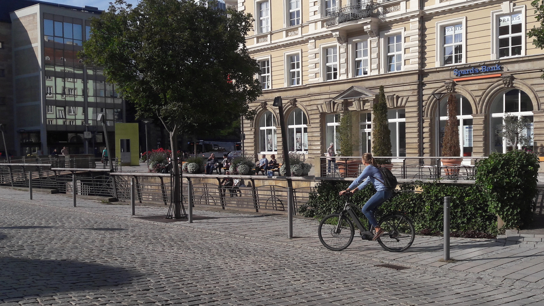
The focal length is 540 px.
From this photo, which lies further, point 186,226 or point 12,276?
point 186,226

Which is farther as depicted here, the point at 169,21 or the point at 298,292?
the point at 169,21

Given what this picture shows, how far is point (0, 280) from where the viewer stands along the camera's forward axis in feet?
23.4

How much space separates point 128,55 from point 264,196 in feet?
17.8

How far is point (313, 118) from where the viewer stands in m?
37.2

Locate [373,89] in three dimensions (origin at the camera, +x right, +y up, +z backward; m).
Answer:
(6.26, 3.88, -33.08)

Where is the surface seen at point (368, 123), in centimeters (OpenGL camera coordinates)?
(623, 192, -3477)

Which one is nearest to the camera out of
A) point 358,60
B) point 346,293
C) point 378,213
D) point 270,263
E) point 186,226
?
point 346,293

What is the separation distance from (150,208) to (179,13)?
6475 millimetres

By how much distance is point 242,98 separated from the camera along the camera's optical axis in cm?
1801

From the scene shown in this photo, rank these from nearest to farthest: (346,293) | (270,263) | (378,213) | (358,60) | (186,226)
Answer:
(346,293) < (270,263) < (378,213) < (186,226) < (358,60)

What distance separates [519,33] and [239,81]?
17.2m

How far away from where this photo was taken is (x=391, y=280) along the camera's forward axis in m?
7.44

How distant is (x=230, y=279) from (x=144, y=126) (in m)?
59.4

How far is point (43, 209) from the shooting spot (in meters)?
17.5

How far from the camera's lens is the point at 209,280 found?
7.30m

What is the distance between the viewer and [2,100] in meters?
62.9

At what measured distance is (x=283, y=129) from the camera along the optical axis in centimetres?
1270

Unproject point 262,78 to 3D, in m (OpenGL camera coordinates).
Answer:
(-0.67, 5.63, -41.38)

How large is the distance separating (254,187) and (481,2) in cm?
1891

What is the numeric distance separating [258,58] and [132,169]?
489 inches

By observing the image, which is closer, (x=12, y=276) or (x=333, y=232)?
(x=12, y=276)

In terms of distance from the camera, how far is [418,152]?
1216 inches
